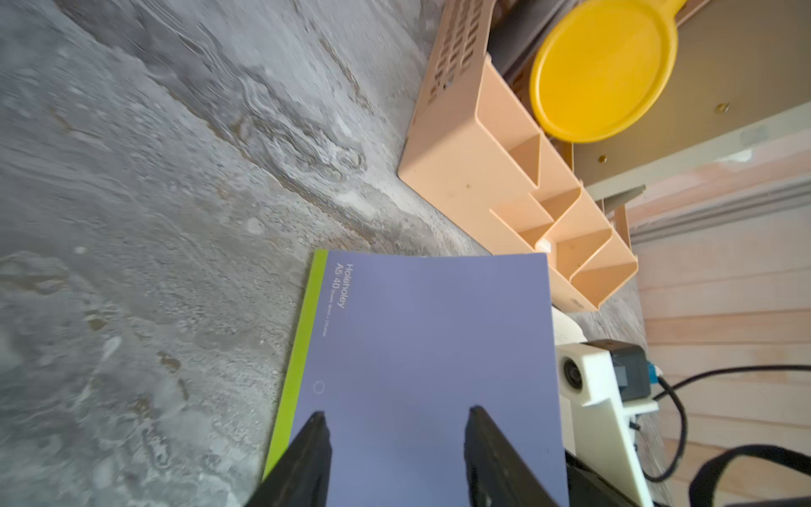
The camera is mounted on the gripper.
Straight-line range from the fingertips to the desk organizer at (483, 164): 7 inches.
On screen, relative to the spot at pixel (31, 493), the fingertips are higher.
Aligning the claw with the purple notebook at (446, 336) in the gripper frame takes 1 inch right and 1 inch down.
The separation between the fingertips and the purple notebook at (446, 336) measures 3 inches.
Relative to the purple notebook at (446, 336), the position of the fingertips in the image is lower.
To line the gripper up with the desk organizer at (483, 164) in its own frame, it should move 3 inches right and 2 inches up.
